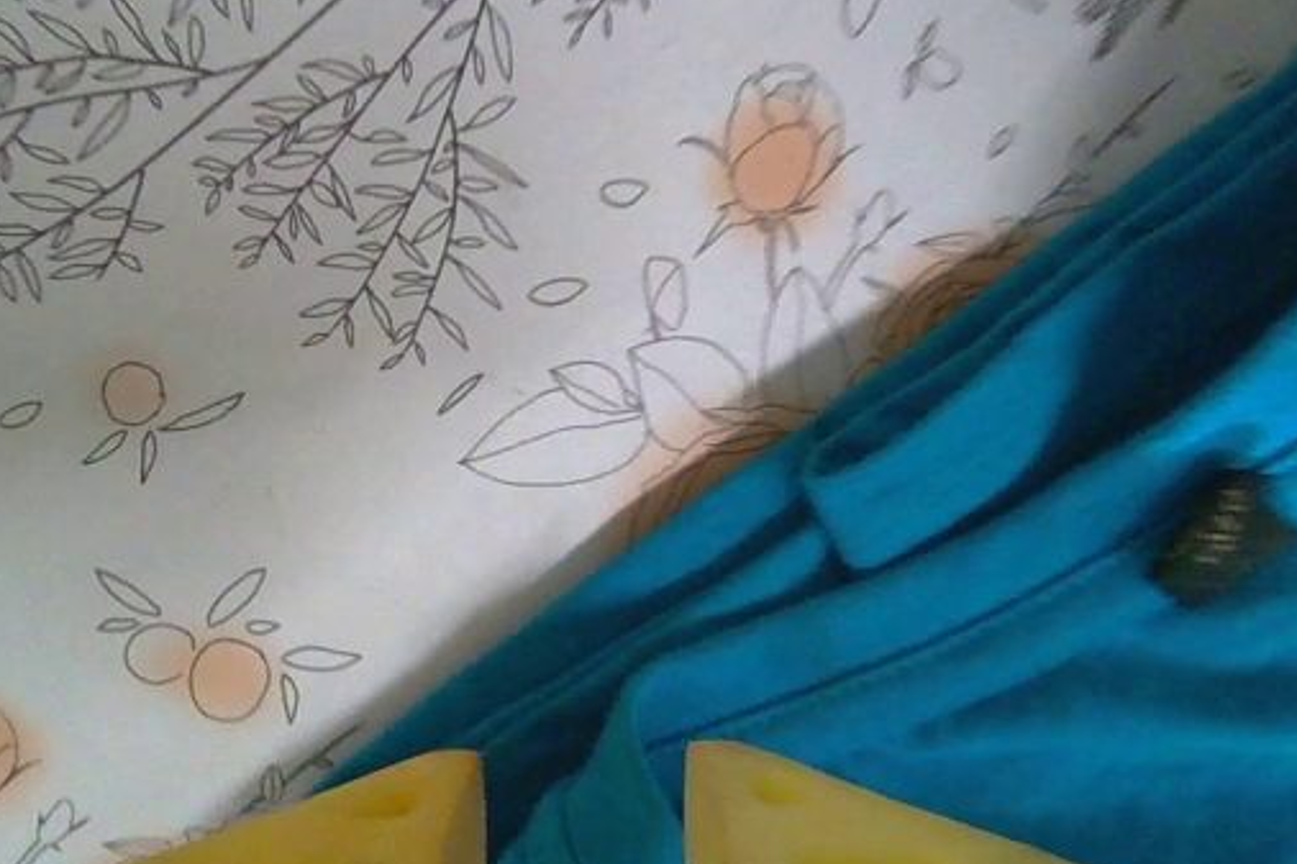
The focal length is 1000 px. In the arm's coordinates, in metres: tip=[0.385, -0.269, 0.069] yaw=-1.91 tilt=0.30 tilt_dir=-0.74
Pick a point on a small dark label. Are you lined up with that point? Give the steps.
Small dark label: pixel (1234, 534)
Spot straight below the gripper: (544, 620)
Gap right in the image ≈ 0.086 m
Gap up in the image ≈ 0.014 m
Image right, in the arm's axes = (cos(yaw), sin(yaw)) = (cos(-1.91), sin(-1.91)) = (-0.333, -0.943)
Image up, in the arm's axes = (-sin(yaw), cos(yaw)) = (0.943, -0.333)
Move = gap right × image right + gap up × image up = 0.086 × (-0.333, -0.943) + 0.014 × (0.943, -0.333) = (-0.015, -0.086) m
Target = tip + move = (0.385, -0.269) + (-0.015, -0.086) = (0.370, -0.355) m
Distance to move = √((-0.015)² + (-0.086)²) = 0.087 m
Lined up (within 0.02 m)? 0.087 ≥ 0.02, so no
